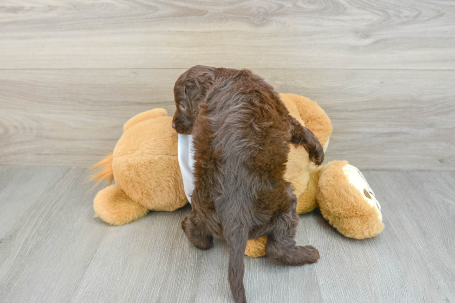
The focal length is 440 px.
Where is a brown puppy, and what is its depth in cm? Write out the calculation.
Location: (241, 165)
Opposite edges: (221, 69), (245, 301)
Apparent span = sqrt((245 - 221)**2 + (301 - 69)**2) = 233 px
True span ~ 30.1 cm
Depth = focal length * true span / apparent span = 440 * 30.1 / 233 = 56.8 cm
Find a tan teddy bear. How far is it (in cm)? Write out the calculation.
Location: (165, 186)
Opposite edges: (94, 165), (372, 191)
Apparent span = sqrt((372 - 94)**2 + (191 - 165)**2) = 279 px
True span ~ 44.9 cm
Depth = focal length * true span / apparent span = 440 * 44.9 / 279 = 70.8 cm
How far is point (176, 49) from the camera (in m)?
0.771
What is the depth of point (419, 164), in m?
0.860
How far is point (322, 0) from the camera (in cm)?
72.8
